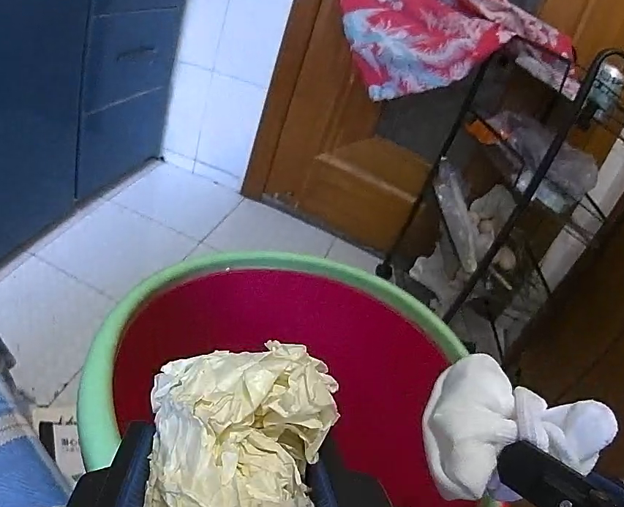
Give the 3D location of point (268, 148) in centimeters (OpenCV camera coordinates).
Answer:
(-11.9, -30.3, 127.1)

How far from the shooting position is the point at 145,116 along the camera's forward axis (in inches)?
46.36

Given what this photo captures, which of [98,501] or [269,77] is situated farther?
[269,77]

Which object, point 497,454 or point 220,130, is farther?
point 220,130

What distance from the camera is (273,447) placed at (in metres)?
0.094

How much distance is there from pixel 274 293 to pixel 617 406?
2.296 ft

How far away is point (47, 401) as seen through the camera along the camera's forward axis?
661 millimetres

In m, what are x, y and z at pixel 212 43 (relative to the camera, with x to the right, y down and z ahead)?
(-0.252, -0.597, 1.151)

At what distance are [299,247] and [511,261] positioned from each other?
22.73 inches

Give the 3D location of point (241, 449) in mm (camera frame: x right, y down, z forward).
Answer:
(-15, 43, 91)

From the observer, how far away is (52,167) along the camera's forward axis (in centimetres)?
88.0

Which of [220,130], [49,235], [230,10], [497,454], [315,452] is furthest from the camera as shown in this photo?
[220,130]

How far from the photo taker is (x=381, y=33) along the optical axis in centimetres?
91.2

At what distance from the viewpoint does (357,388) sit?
0.351 metres

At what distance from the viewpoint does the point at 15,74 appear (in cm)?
65.2

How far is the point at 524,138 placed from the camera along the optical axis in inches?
34.35

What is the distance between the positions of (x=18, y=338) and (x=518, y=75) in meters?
1.260

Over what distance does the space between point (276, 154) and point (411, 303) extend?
3.386 feet

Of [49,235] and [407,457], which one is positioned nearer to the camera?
[407,457]

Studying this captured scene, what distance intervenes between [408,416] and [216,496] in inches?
10.61

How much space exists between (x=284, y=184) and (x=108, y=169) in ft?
1.663

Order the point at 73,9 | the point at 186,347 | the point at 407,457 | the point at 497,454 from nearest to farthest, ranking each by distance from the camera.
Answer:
the point at 497,454 → the point at 186,347 → the point at 407,457 → the point at 73,9

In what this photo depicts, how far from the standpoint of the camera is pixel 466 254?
2.734 feet
